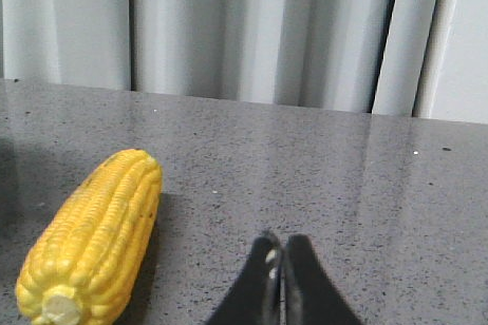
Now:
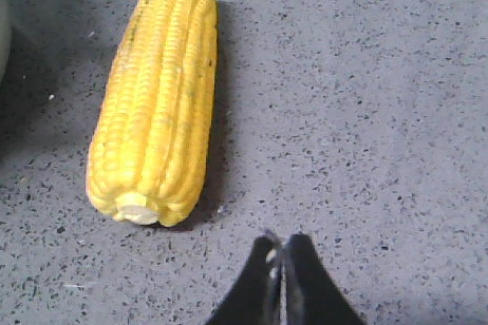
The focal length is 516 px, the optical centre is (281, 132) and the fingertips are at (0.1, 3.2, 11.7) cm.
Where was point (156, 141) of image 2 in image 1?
[96, 241]
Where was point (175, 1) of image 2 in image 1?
[131, 167]
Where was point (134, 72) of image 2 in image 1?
[86, 199]
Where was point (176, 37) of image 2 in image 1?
[127, 185]
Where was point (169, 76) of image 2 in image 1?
[117, 205]
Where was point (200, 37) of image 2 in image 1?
[146, 193]
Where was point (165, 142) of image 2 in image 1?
[104, 245]
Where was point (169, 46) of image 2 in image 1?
[120, 189]
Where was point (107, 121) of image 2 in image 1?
[53, 228]
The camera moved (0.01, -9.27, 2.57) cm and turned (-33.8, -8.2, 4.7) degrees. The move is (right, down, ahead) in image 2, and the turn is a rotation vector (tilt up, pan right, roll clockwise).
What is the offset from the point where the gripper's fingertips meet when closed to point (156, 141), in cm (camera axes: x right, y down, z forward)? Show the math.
In image 1: (96, 241)
Lens distortion: small
Without the rotation = (96, 241) rotated by (33.8, 8.2, -4.7) degrees = (168, -61)
Parallax in y = -61 - 141 = -202 px
Pixels from centre = -61 - 132 = -193 px
Depth = (focal length * move down - pixels from centre * move ahead) / parallax = (516 * (-9.27) - (-193) * 2.57) / (-202) = (-4783.32 - (-496.01)) / (-202) = -4287.31 / (-202) = 21.2 cm
Right of the camera = (x - centre x) * depth / focal length = (156 - 281) * 21.2 / 516 = -5.1 cm
Down from the camera = (y - centre y) * depth / focal length = (141 - 132) * 21.2 / 516 = 0.4 cm
Offset = (right, down, depth) - fingertips = (-5.1, 0.4, 21.2) - (0.1, 3.2, 11.7) = (-5.2, -2.8, 9.5) cm
Between the fingers? no
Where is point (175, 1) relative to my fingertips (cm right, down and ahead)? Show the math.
In image 1: (131, 167)
Lens distortion: small
Without the rotation = (131, 167) rotated by (33.8, 8.2, -4.7) degrees = (185, -149)
Parallax in y = -149 - 1 = -150 px
Pixels from centre = -149 - 132 = -281 px
Depth = (focal length * move down - pixels from centre * move ahead) / parallax = (516 * (-9.27) - (-281) * 2.57) / (-150) = (-4783.32 - (-722.17)) / (-150) = -4061.15 / (-150) = 27.1 cm
Right of the camera = (x - centre x) * depth / focal length = (175 - 281) * 27.1 / 516 = -5.6 cm
Down from the camera = (y - centre y) * depth / focal length = (1 - 132) * 27.1 / 516 = -6.9 cm
Offset = (right, down, depth) - fingertips = (-5.6, -6.9, 27.1) - (0.1, 3.2, 11.7) = (-5.7, -10.1, 15.4) cm
Between the fingers? no
